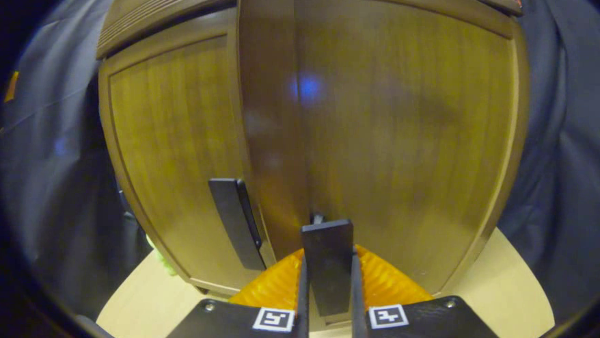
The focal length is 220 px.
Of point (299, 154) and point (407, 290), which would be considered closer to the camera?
point (407, 290)

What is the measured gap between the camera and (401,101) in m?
0.120

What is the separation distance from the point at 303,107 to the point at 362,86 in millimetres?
38

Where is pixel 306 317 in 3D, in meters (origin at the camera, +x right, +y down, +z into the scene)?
(0.000, 0.071, 0.072)

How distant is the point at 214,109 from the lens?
0.139m

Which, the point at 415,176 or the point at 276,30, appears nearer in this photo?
the point at 276,30

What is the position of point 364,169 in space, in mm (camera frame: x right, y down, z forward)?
(44, 0, 145)

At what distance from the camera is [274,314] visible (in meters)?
0.069

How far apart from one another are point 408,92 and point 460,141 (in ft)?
0.197

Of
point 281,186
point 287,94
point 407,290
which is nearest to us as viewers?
point 407,290

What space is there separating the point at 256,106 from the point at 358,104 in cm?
6.0

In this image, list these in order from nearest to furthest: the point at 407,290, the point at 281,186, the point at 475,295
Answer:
the point at 407,290
the point at 281,186
the point at 475,295

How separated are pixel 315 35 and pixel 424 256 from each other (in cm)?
24.3

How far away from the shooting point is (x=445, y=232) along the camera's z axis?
0.169 meters

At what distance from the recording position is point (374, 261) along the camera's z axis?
0.115 metres

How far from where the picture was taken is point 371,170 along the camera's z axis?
14.5cm

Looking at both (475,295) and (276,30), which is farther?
(475,295)

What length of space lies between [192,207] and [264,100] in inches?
5.51

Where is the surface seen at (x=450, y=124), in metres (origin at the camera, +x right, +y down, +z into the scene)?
(0.103, -0.035, 0.122)

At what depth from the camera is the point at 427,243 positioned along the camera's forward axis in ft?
0.581

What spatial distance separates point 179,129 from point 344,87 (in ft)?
0.417

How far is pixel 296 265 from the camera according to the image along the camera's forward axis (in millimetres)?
119

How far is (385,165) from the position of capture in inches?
5.60
